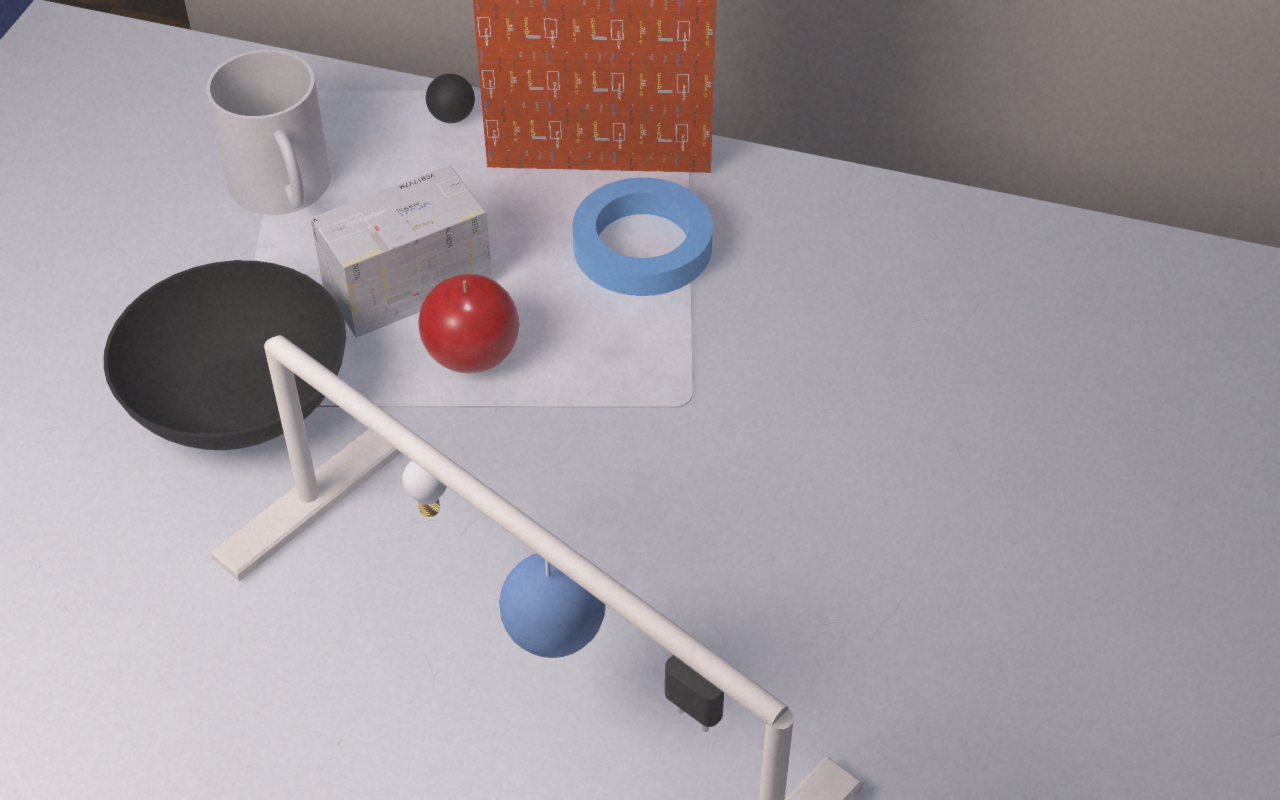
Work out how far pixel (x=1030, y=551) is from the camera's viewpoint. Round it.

As far as I can tell, pixel (x=1030, y=551) is 133 cm from the camera.

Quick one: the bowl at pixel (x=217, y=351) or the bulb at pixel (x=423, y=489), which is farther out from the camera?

As for the bulb at pixel (x=423, y=489) and the bowl at pixel (x=217, y=351), the farther away is the bowl.

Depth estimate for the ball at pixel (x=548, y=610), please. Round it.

The distance between the camera and the ball at pixel (x=548, y=610) comes out to 114 cm.

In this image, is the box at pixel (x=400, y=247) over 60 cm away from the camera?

Yes.

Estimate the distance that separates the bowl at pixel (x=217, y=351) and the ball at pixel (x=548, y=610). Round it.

A straight line from the bowl at pixel (x=217, y=351) to the ball at pixel (x=548, y=610) would be 44 cm long.

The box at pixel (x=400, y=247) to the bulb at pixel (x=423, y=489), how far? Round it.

Measured point to point, the box at pixel (x=400, y=247) and the bulb at pixel (x=423, y=489) are 30 cm apart.

